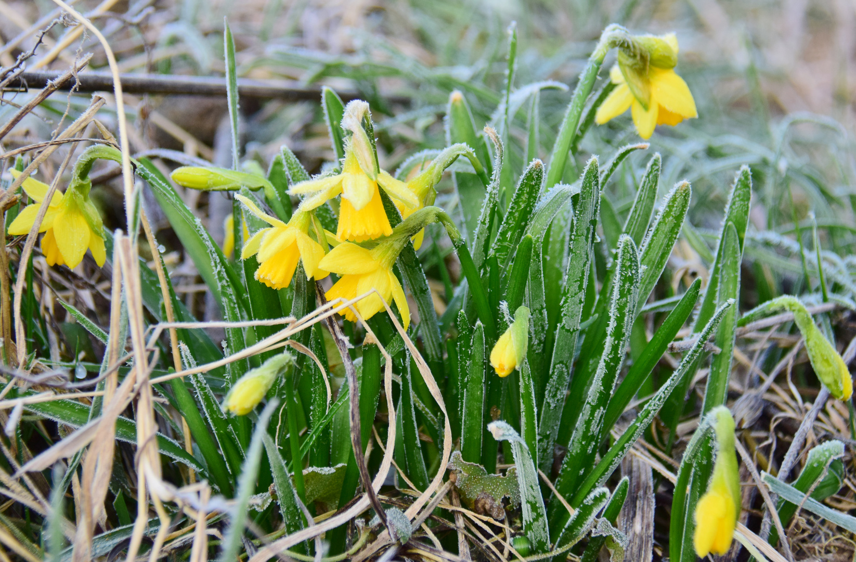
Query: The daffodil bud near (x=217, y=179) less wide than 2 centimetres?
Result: Yes
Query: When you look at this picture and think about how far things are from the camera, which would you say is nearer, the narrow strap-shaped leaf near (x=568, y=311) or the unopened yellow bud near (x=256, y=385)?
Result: The unopened yellow bud
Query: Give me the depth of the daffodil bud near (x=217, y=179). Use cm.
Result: 25.8 centimetres
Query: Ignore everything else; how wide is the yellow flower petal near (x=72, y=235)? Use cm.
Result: 1.3 centimetres
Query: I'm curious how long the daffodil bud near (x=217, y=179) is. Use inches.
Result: 1.5 inches
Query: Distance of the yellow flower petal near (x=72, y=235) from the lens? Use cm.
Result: 25.3 centimetres
